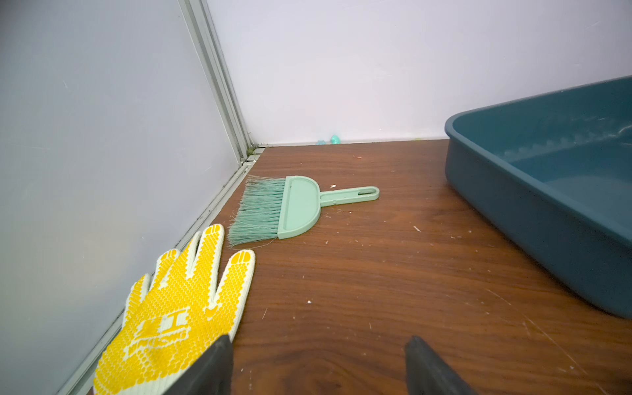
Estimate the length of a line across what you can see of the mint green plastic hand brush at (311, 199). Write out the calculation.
Actual size ≈ 20.1 cm
Edges: (237, 211), (378, 190)
Size in pixels = √((378 - 237)² + (211 - 190)²) = 143 px
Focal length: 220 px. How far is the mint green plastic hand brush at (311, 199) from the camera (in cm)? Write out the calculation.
Depth = focal length × actual size / size in pixels = 220 × 20.1 / 143 = 30.9 cm
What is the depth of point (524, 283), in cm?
19.2
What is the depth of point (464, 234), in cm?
23.8
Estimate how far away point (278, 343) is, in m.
0.182
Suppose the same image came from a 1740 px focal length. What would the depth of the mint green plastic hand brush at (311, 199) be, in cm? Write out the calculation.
Depth = focal length × actual size / size in pixels = 1740 × 20.1 / 143 = 244.6 cm
